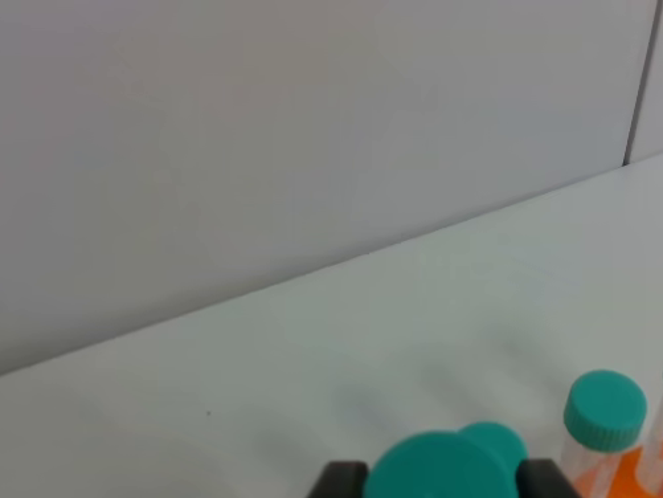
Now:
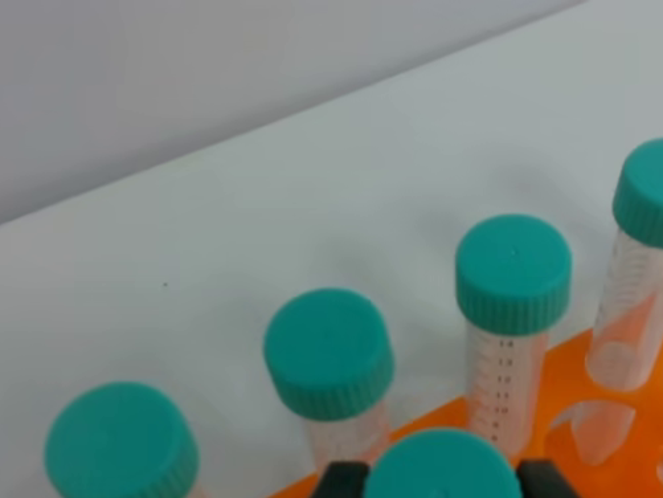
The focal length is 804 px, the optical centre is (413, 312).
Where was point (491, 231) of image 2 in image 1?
[474, 435]
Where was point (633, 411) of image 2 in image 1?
out of view
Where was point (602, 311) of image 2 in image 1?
hidden
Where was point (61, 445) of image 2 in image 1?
out of view
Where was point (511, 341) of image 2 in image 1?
out of view
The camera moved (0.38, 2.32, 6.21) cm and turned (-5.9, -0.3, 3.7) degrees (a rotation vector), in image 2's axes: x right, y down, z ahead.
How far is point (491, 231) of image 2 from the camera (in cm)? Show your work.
In image 1: (474, 435)
Lens distortion: small
With the camera's turn undone = (474, 435) rotated by (5.9, 0.3, -3.7) degrees = (483, 347)
Parallax in y = 347 - 231 = 116 px
Pixels from centre = 347 - 312 = 35 px
Depth = (focal length · move down - pixels from centre · move ahead) / parallax = (804 · 2.32 - 35 · 6.21) / 116 = (1865.28 - 217.35) / 116 = 1647.93 / 116 = 14.2 cm
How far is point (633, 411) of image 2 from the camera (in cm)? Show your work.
In image 1: out of view, so can't triangulate
Depth by eye ≈ 19.9 cm
